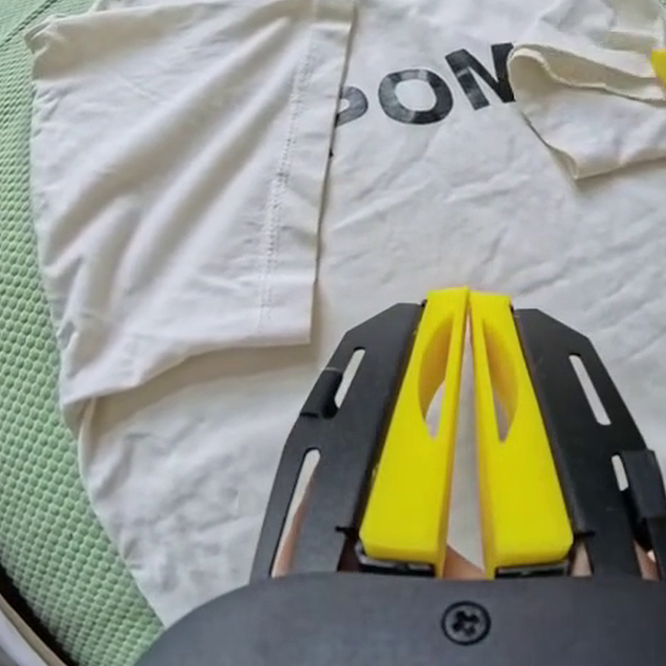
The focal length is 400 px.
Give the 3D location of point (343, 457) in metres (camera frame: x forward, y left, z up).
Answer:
(0.079, -0.001, -0.024)

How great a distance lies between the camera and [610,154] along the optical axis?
7.81 inches

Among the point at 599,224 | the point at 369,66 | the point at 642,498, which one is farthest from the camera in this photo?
the point at 369,66

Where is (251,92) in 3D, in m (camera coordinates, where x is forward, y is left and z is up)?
(0.231, 0.060, 0.145)

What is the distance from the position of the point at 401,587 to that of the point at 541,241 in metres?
0.205

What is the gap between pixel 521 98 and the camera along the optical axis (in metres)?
0.212

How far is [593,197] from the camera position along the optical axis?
19.9 centimetres

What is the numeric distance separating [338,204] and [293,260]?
40 mm

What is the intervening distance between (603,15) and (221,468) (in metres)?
0.409

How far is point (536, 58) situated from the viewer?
0.669ft

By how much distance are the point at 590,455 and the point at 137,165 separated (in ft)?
0.890

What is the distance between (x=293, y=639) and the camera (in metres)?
0.050

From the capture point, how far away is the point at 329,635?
4.9 cm

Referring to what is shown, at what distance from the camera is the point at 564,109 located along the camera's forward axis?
0.206 metres

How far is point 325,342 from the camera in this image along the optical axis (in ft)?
0.694

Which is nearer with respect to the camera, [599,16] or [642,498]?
[642,498]

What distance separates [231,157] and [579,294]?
21.7cm

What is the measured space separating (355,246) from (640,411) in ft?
0.628

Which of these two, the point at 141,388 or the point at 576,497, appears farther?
the point at 141,388

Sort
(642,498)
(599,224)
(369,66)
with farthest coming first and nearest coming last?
1. (369,66)
2. (599,224)
3. (642,498)

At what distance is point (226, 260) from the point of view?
0.726ft

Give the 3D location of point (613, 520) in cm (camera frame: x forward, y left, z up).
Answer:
(5.4, -4.6, -3.4)

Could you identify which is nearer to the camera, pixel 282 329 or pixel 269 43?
pixel 282 329
